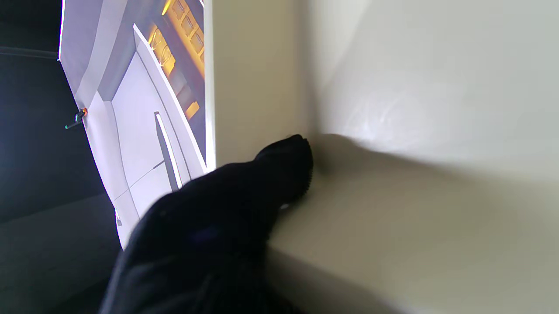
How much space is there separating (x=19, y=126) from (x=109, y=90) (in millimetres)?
1279

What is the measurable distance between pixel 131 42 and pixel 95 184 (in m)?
1.46

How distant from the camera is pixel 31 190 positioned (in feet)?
4.73

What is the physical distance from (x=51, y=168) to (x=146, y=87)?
1359 millimetres

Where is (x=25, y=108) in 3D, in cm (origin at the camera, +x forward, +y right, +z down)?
(150.7, -157.8, -34.7)

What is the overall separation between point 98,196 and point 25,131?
0.58 meters

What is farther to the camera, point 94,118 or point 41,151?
point 41,151

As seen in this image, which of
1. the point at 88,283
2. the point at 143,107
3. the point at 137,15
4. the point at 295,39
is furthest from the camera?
the point at 88,283

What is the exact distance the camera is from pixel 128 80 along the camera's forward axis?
0.75 m

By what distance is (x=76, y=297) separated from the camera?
56.20 inches

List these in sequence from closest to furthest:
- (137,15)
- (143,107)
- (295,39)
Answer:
(295,39) < (137,15) < (143,107)

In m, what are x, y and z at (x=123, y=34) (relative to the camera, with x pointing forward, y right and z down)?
(0.656, -0.408, -0.355)

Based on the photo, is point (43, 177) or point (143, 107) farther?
point (43, 177)

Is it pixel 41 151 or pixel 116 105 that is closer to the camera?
pixel 116 105

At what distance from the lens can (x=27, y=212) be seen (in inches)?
55.33

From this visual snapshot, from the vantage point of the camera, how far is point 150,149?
31.43 inches

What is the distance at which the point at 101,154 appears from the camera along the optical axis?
33.92 inches

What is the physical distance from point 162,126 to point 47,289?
1.41m

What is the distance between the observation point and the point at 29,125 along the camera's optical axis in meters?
1.50

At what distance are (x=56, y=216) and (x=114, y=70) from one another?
1.35m

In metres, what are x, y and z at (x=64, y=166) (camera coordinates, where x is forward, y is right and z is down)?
(1.611, -1.404, 0.031)

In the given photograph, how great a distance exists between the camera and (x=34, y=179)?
146.6 centimetres

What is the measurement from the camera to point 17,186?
1.39 meters
